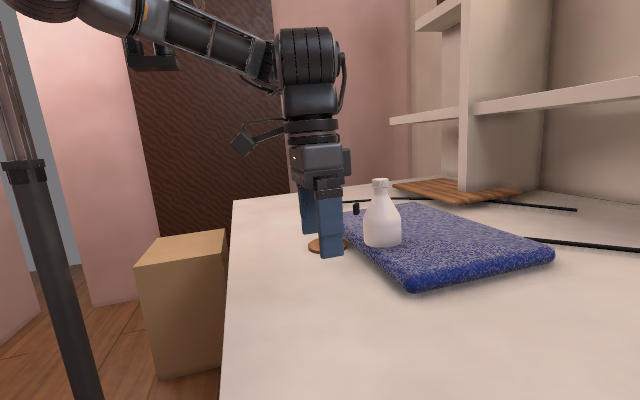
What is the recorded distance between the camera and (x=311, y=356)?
37.4 centimetres

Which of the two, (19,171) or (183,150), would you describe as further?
(183,150)

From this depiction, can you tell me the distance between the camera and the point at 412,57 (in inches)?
87.08

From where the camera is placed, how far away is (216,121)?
6.187 feet

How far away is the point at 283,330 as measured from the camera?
0.430 metres

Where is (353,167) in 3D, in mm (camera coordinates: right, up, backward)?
(256, 248, -2272)

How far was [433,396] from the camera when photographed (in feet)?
1.001

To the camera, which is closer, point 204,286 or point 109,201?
point 204,286

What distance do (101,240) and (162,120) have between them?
871 millimetres

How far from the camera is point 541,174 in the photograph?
3.770ft

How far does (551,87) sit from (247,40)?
108.7 centimetres

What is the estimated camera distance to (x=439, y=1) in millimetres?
1362

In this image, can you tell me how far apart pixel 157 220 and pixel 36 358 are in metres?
0.877

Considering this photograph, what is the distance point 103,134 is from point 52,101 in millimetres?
297

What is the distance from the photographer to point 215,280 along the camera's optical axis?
1281mm

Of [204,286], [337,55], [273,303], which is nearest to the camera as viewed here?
[337,55]

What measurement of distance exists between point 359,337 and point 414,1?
2.411 m

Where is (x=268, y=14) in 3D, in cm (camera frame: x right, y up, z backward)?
(-32.1, 115.7, -185.4)

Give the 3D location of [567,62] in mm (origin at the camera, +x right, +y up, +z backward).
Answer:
(842, 468, -1011)

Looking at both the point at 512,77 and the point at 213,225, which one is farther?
the point at 213,225

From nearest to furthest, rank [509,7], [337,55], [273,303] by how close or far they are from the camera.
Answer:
[337,55], [273,303], [509,7]

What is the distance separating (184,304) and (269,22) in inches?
66.46

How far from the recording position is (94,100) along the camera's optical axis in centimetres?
176.3
